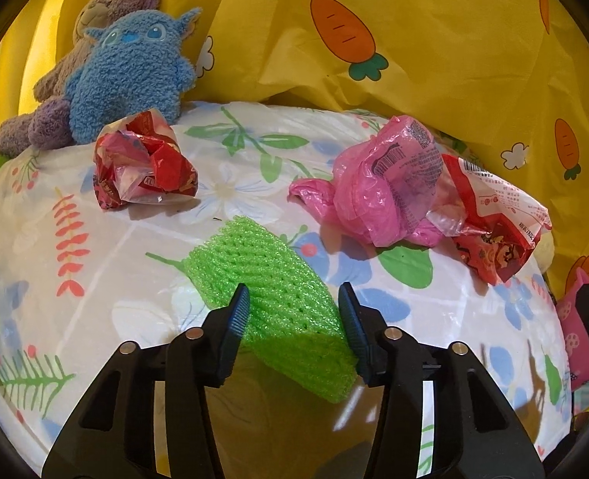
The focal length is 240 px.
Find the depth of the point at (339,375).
~92 mm.
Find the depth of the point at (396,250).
~183 mm.
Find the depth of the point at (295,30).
~225 mm.
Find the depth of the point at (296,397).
~101 mm.
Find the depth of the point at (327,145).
~264 mm.
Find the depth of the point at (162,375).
~64 mm.
